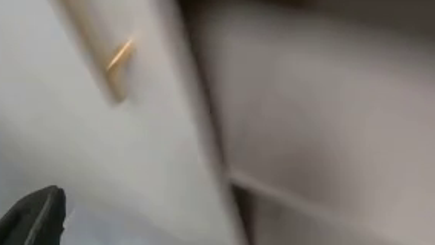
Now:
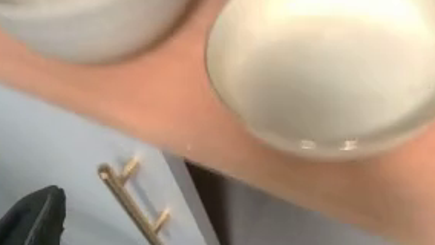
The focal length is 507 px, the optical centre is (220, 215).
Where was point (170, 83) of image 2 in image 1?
out of view
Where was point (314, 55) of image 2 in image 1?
out of view
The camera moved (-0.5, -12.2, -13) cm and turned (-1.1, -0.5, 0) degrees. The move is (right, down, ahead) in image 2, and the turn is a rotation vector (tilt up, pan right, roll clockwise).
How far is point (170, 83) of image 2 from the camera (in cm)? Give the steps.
Same point in image 1: out of view, so can't triangulate
Depth: about 31.2 cm
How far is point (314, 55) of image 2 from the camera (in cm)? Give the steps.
Same point in image 1: out of view, so can't triangulate
Depth: about 30.5 cm
